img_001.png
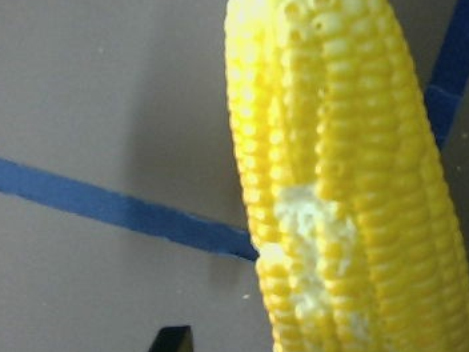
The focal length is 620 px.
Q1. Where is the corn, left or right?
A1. right

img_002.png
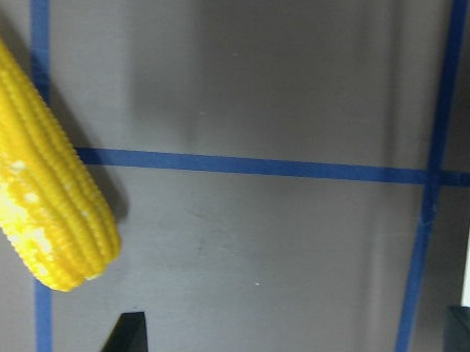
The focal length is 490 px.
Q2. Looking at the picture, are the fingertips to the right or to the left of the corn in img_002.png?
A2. right

